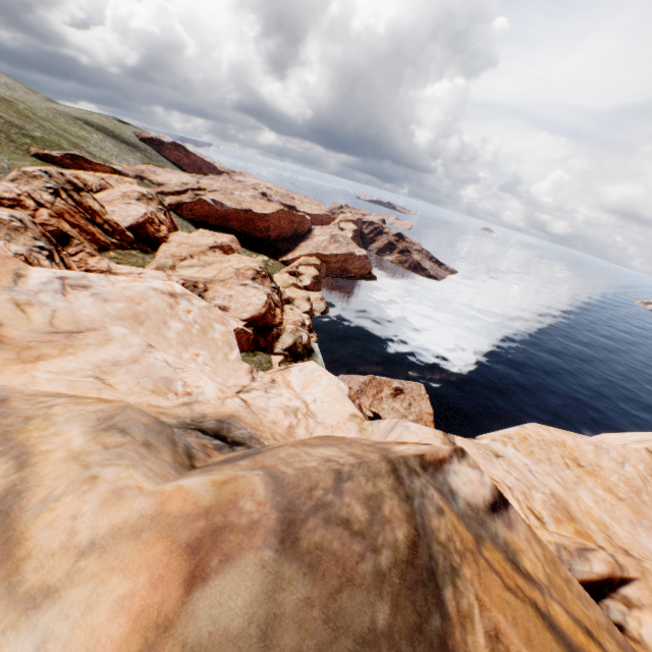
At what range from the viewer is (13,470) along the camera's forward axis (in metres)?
3.81

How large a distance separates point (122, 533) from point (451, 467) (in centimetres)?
437

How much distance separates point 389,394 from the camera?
44.8 meters

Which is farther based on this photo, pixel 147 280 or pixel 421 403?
pixel 421 403

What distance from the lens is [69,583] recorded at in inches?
111

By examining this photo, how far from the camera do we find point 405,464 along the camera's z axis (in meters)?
4.55

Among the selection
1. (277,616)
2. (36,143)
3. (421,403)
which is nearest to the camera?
(277,616)

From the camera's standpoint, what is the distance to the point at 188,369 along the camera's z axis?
1133 cm

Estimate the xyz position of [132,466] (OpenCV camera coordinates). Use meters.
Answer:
(-2.45, 1.78, 4.13)

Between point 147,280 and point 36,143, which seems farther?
point 36,143

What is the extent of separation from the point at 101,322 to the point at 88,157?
8065 centimetres

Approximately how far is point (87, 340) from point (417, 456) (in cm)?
1008

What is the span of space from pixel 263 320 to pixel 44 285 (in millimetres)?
33235

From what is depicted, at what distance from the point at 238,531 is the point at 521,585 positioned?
3.41 m

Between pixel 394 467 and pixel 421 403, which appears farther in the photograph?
pixel 421 403

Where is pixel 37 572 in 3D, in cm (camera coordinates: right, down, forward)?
(-254, 216, 287)

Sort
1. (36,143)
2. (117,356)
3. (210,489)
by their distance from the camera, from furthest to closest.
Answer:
(36,143), (117,356), (210,489)

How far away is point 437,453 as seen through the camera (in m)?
5.12

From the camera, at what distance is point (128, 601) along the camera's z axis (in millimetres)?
2756

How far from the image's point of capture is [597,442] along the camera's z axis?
14195 millimetres

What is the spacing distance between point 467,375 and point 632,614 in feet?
181

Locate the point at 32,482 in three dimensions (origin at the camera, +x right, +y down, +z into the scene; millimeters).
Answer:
(-3309, 1760, 3670)

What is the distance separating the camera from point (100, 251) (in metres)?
42.9
